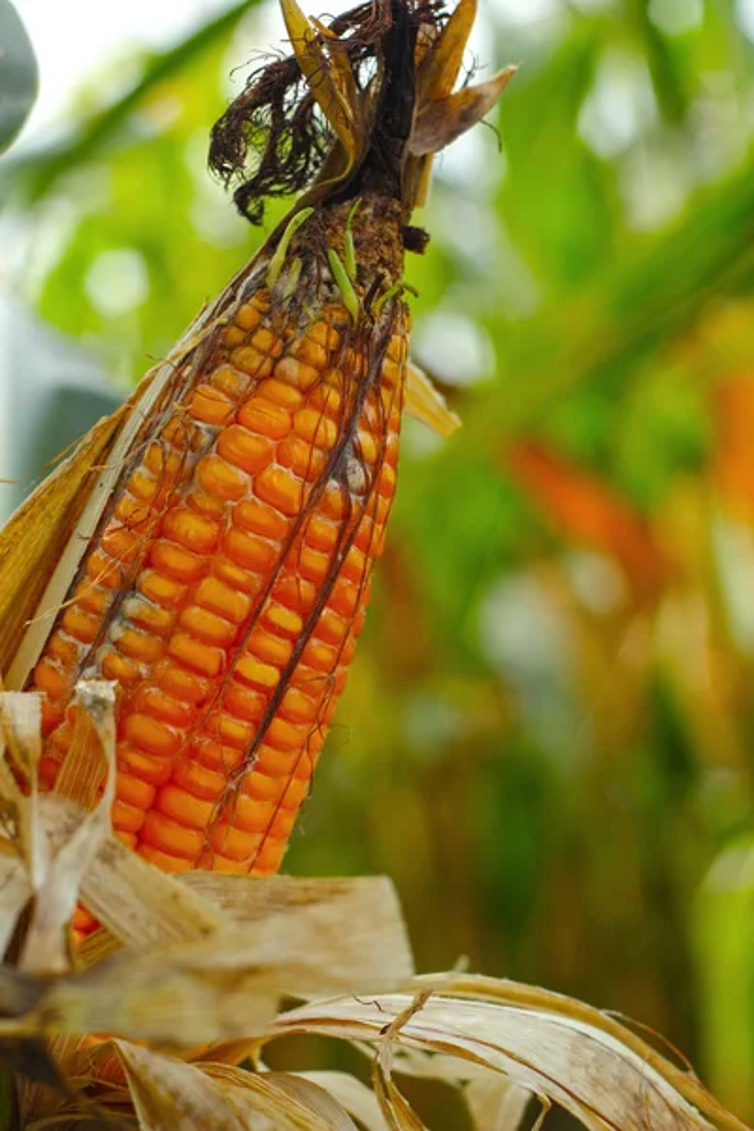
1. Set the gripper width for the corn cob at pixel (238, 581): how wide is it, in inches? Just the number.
2.1
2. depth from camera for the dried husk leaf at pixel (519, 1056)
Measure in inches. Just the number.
13.9
